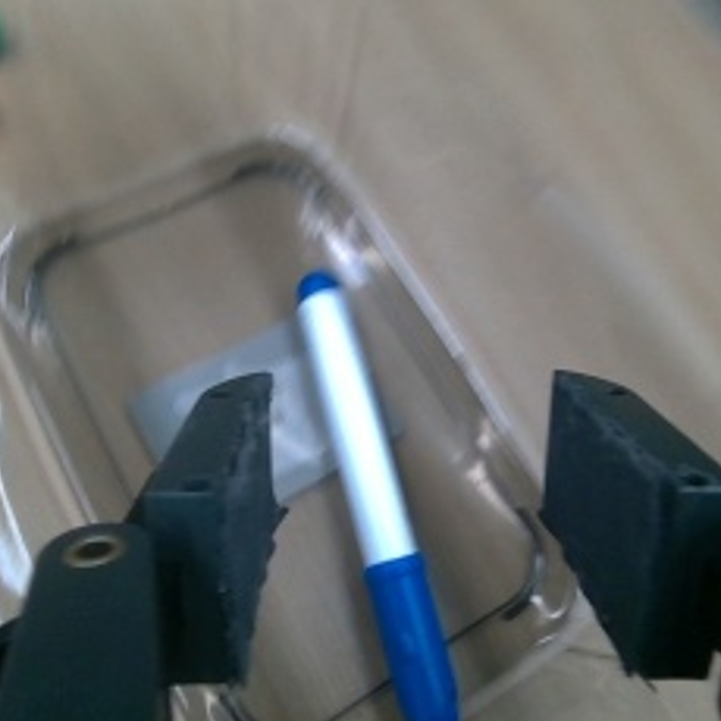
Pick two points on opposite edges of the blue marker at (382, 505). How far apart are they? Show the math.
Physical size ≈ 1.5 cm
Opposite edges: (351, 514), (403, 500)
Apparent size = √((403 − 351)² + (514 − 500)²) = 54 px
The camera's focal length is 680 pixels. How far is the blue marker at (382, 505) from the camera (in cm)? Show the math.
Distance from the camera = focal length × physical size ÷ apparent size = 680 × 1.5 ÷ 54 = 18.9 cm
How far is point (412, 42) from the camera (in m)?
0.271
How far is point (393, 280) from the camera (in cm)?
23.3
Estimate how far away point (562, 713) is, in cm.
19.5
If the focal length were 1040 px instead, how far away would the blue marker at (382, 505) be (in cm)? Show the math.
Distance from the camera = focal length × physical size ÷ apparent size = 1040 × 1.5 ÷ 54 = 28.9 cm
